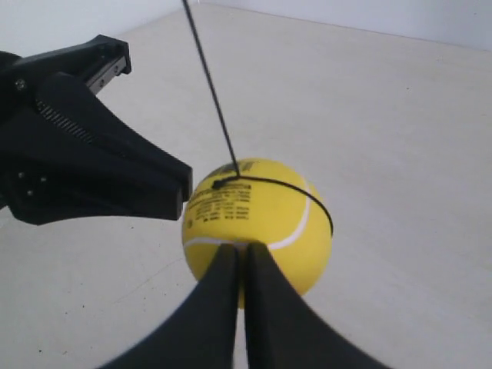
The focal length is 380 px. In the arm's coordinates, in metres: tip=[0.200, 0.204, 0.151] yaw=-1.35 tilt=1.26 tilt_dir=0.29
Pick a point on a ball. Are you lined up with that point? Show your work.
Ball: at (257, 227)
Spot straight below the gripper: (243, 270)
Offset right in the picture ≈ 0.007 m
Offset up in the picture ≈ 0.004 m
Picture right, in the arm's axes = (cos(yaw), sin(yaw)) = (cos(-1.35), sin(-1.35)) = (0.219, -0.976)
Picture up, in the arm's axes = (-sin(yaw), cos(yaw)) = (0.976, 0.219)
Move = offset right × picture right + offset up × picture up = 0.007 × (0.219, -0.976) + 0.004 × (0.976, 0.219) = (0.005, -0.006) m
Target = tip + move = (0.200, 0.204) + (0.005, -0.006) = (0.205, 0.198) m
Length of the move = √(0.005² + (-0.006)²) = 0.008 m
Lined up (within 0.02 m)? 0.008 < 0.02, so yes
